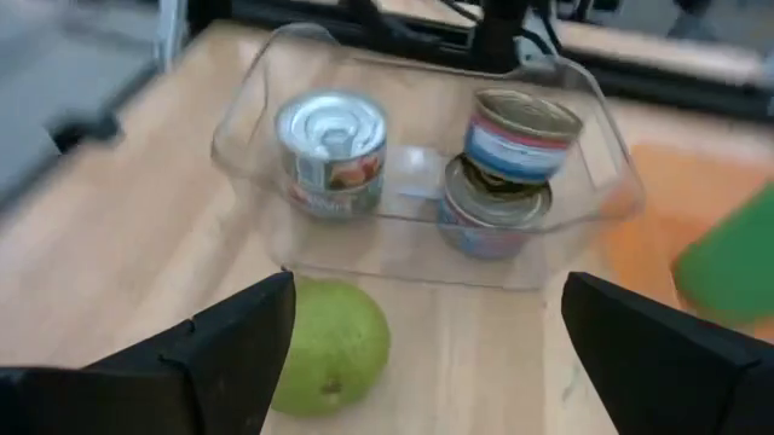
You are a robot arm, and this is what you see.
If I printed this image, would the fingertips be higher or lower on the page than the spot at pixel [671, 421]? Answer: Higher
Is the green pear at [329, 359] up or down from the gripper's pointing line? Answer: down
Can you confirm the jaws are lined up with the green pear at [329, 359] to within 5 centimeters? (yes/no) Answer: No
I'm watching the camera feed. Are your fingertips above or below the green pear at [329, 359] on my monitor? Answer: Above
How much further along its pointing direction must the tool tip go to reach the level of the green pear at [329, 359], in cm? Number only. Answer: 6.0
